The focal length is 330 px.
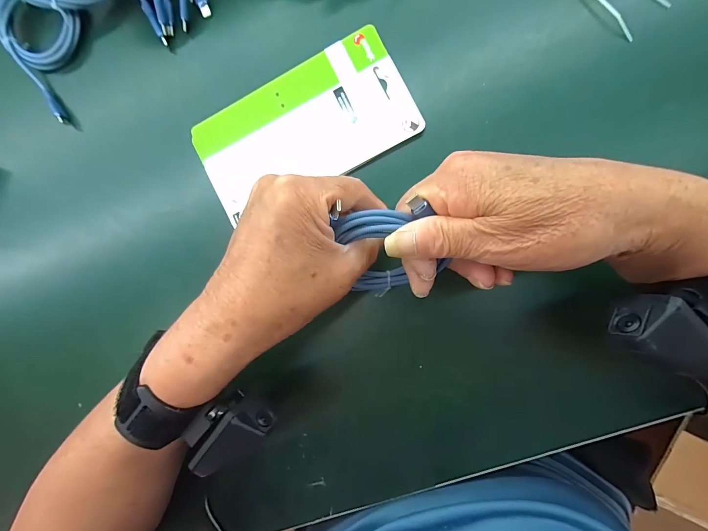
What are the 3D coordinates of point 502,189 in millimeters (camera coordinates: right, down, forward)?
(71, -36, 156)

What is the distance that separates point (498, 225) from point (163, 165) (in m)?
0.502

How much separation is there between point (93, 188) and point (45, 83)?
0.428 feet

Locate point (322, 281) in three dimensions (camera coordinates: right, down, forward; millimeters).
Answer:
(-18, 9, 185)

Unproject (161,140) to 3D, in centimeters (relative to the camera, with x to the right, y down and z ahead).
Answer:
(-27.8, -18.1, 46.9)

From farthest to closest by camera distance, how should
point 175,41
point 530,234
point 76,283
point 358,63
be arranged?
point 76,283, point 175,41, point 358,63, point 530,234

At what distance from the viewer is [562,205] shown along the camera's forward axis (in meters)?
0.150

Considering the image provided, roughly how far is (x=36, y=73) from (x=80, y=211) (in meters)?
0.156

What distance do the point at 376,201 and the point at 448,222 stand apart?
0.186 ft

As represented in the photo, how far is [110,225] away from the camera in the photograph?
44.5 cm

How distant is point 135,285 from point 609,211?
587 millimetres

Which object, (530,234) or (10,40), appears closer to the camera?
(530,234)

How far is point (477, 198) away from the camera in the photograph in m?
0.163

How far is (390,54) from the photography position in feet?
0.871

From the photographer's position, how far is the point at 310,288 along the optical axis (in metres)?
0.181

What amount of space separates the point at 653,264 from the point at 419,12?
25.4cm

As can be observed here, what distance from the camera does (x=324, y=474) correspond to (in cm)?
27.3

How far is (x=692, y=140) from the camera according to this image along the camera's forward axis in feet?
0.789

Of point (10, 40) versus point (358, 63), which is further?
point (10, 40)

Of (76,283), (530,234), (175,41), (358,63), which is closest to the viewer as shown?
(530,234)

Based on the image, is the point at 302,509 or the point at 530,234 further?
the point at 302,509

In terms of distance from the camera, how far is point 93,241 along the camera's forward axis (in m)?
0.436

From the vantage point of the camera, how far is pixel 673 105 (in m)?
0.241
